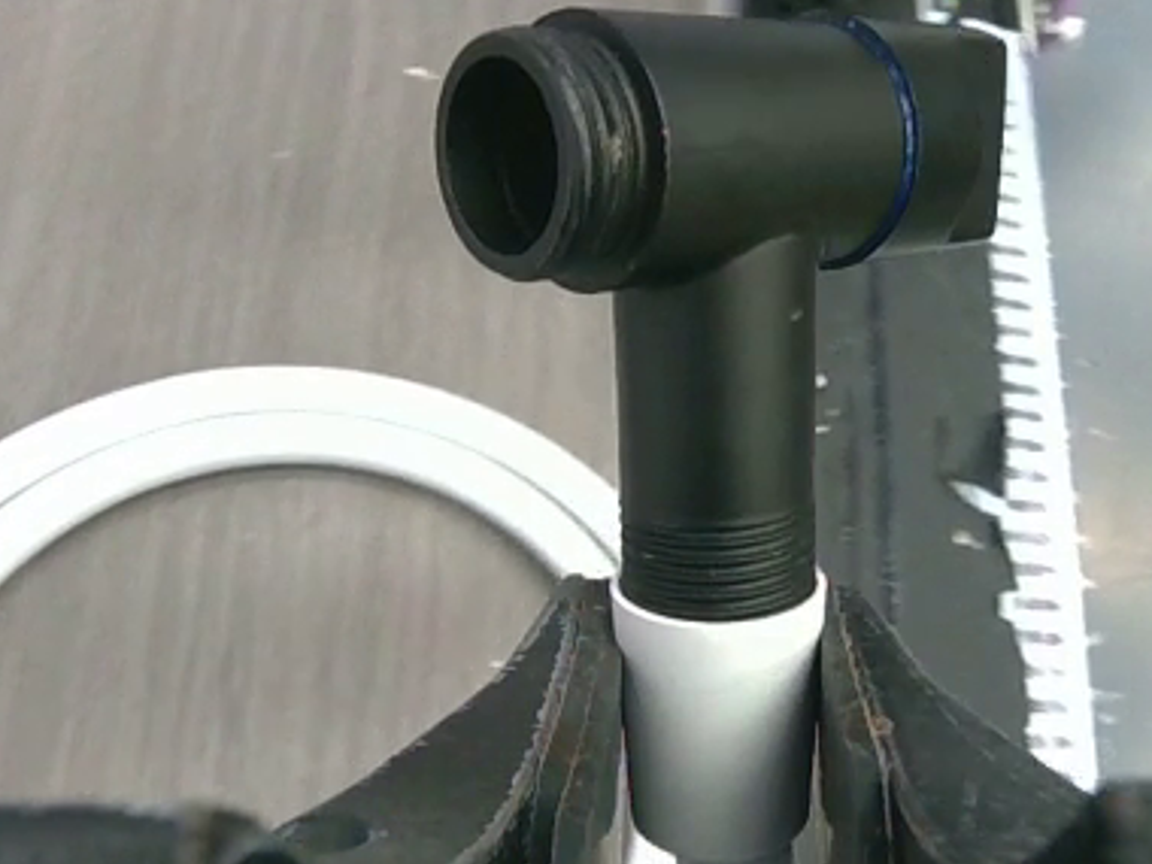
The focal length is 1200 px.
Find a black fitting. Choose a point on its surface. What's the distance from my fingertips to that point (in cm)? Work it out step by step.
Where the fingertips would meet: pixel (718, 604), depth ~ 14.9 cm
Black fitting: pixel (677, 165), depth ~ 9.8 cm
Forward = object depth - fingertip depth = 9.8 - 14.9 = -5.1 cm
Right of the fingertips ~ -0.2 cm
Down from the fingertips ~ -4.2 cm
Straight-line distance = sqrt(forward**2 + right**2 + down**2) = sqrt((-5.1)**2 + (-0.2)**2 + (-4.2)**2) = 6.6 cm
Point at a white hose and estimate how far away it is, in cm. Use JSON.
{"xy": [98, 453], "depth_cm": 30.3}
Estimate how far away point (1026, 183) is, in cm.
44.4
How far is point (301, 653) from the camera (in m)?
0.312
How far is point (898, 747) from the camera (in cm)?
9.0
